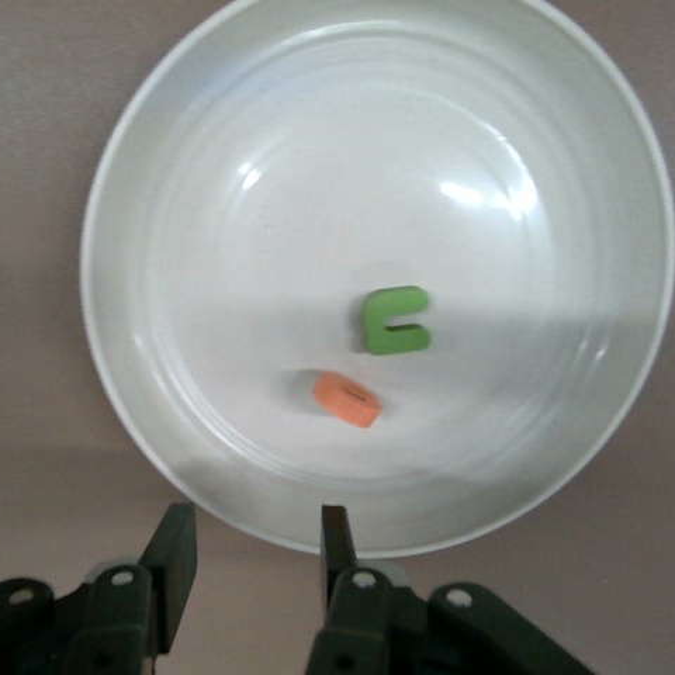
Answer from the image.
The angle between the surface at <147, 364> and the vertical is 51°.
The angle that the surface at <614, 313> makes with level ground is 35°.
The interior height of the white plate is 2.1 centimetres.
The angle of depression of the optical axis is 76°.
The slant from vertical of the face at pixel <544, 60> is 50°.
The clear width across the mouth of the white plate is 19.3 centimetres.
